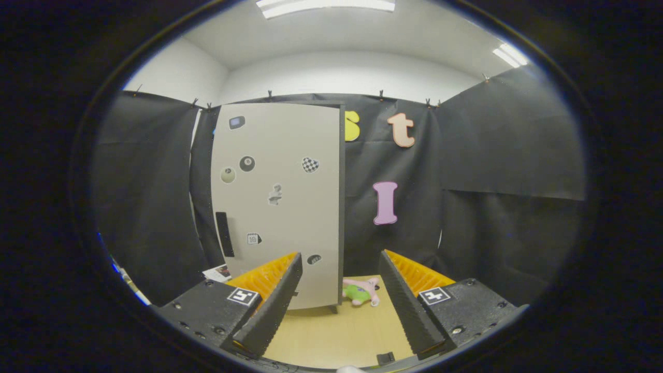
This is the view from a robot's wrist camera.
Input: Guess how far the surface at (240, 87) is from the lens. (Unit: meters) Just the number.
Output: 1.069
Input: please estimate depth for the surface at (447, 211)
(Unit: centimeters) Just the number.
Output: 93.4
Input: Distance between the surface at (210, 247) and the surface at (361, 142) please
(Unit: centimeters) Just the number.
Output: 141.3
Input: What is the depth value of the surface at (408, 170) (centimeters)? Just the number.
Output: 101.5
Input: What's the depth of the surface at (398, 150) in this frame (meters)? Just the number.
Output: 1.028
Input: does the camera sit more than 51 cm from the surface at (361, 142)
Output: yes
